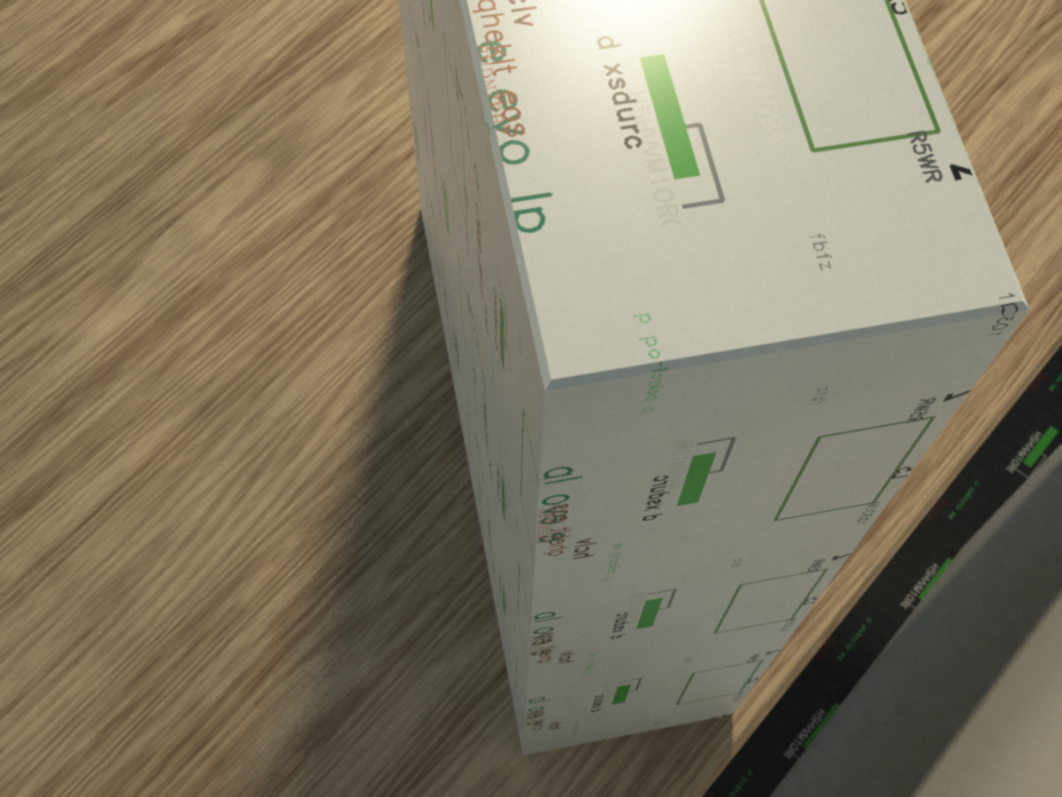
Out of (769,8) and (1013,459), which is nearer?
(769,8)

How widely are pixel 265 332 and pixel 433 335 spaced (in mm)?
48

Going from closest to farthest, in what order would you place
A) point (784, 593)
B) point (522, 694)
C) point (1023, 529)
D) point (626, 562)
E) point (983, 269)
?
point (983, 269) → point (626, 562) → point (784, 593) → point (522, 694) → point (1023, 529)

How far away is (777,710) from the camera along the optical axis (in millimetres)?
1194

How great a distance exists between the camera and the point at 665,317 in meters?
0.141

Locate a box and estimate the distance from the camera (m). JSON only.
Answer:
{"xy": [688, 321], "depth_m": 0.141}

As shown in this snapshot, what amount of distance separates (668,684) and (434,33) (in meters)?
0.147

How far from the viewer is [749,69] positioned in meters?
0.156

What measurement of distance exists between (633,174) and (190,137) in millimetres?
285

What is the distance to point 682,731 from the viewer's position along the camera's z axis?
33.0cm

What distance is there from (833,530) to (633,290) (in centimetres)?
7.8

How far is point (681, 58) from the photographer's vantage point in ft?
0.513

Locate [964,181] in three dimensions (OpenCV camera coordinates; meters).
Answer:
(0.049, -0.025, 0.150)

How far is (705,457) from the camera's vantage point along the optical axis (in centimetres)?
16.5

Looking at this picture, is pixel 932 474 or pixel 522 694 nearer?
pixel 522 694

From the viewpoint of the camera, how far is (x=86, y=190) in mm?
396

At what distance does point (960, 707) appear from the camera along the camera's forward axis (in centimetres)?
47.2

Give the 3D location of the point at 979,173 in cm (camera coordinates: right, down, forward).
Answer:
(13.7, -6.9, 40.4)
